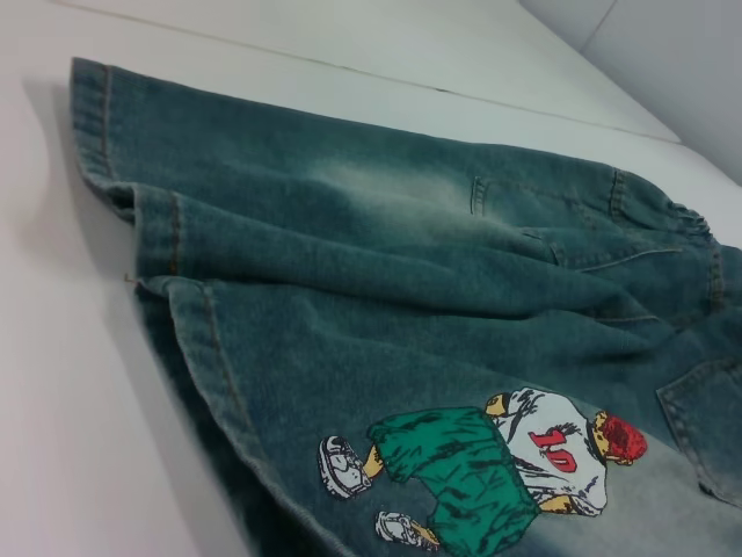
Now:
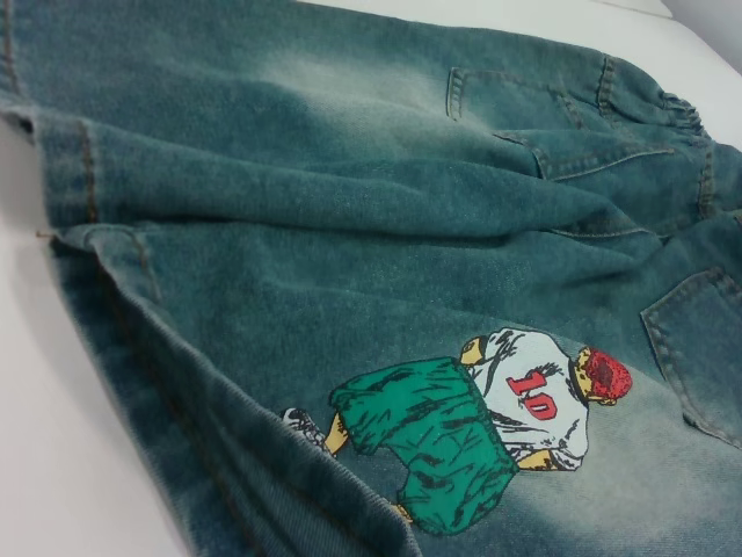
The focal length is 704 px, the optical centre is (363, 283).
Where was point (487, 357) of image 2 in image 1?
[510, 412]
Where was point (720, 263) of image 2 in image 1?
[733, 354]
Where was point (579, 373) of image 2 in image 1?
[596, 433]
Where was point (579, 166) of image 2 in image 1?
[593, 261]
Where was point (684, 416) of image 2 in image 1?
[700, 483]
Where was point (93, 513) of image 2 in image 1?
[167, 505]
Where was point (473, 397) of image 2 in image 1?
[497, 443]
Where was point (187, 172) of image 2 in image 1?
[252, 238]
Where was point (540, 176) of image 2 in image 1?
[557, 264]
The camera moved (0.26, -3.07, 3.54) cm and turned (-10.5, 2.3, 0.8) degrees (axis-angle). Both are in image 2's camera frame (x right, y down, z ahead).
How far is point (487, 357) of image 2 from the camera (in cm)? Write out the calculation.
Same point in image 1: (510, 412)
Lens distortion: small
Without the rotation = (510, 412) rotated by (10.5, -2.3, -0.8) degrees = (479, 279)
Disparity in y = 279 − 357 = -78 px
Pixels from centre = 279 − 283 = -4 px
Depth = (focal length × move down − pixels from centre × move ahead) ÷ disparity = (704 × (-3.07) − (-4) × 3.54) ÷ (-78) = (-2161.28 − (-14.16)) ÷ (-78) = -2147.12 ÷ (-78) = 27.5 cm
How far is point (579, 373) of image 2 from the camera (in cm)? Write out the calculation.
Same point in image 1: (596, 433)
Lens distortion: small
Without the rotation = (596, 433) rotated by (10.5, -2.3, -0.8) degrees = (562, 298)
Disparity in y = 298 − 373 = -75 px
Pixels from centre = 298 − 283 = 15 px
Depth = (focal length × move down − pixels from centre × move ahead) ÷ disparity = (704 × (-3.07) − 15 × 3.54) ÷ (-75) = (-2161.28 − 53.1) ÷ (-75) = -2214.38 ÷ (-75) = 29.5 cm
